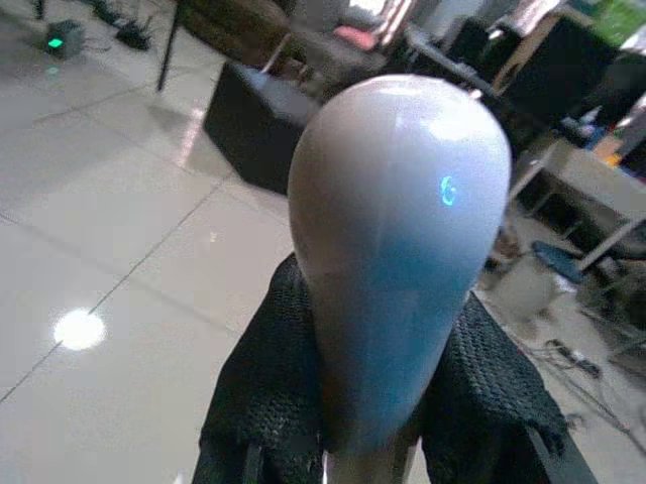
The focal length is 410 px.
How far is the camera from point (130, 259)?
0.95 meters

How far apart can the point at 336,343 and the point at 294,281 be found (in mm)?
14

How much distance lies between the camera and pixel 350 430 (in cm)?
6.7

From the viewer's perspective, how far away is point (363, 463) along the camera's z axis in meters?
0.07

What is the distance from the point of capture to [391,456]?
0.07 meters

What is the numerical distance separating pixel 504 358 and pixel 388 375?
0.02 metres

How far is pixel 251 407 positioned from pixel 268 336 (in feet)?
0.04

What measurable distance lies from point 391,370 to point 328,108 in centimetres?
3.9

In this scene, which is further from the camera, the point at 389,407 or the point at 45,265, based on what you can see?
the point at 45,265

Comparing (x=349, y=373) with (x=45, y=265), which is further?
(x=45, y=265)

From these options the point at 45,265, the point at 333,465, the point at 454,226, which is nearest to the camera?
the point at 454,226

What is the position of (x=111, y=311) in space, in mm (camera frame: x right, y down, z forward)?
(-431, 135, 839)

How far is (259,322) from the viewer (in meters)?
0.07

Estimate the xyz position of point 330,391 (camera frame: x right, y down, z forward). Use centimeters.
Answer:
(0.1, 2.3, 6.4)

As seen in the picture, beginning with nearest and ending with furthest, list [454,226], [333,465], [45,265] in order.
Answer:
1. [454,226]
2. [333,465]
3. [45,265]

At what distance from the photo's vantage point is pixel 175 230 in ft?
3.54

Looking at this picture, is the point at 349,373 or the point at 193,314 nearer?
the point at 349,373

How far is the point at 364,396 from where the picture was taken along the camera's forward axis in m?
0.06

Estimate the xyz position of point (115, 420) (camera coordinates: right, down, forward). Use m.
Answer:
(-0.353, 0.300, 0.701)

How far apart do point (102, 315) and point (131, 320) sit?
0.06 meters

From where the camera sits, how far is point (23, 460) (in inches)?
24.03

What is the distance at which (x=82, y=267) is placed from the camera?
2.874 feet

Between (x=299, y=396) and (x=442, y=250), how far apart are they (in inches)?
1.12
